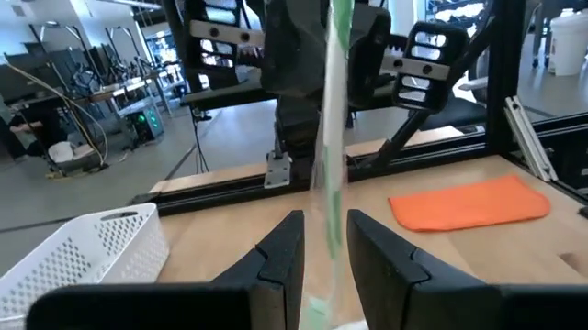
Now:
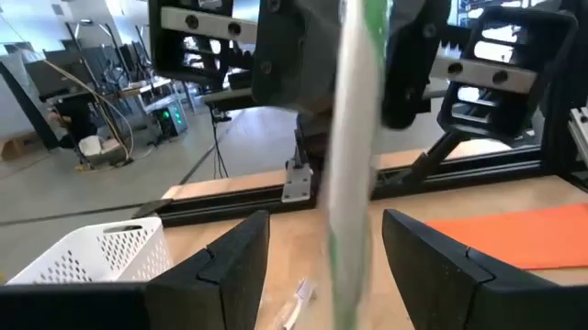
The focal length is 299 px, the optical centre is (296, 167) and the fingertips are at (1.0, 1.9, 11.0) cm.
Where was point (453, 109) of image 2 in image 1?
[400, 92]
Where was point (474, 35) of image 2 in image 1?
[410, 41]
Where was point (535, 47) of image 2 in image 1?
[448, 49]
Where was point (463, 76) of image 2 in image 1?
[403, 69]
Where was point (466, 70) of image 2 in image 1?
[405, 64]
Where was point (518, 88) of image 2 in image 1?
[439, 76]
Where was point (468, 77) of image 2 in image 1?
[406, 69]
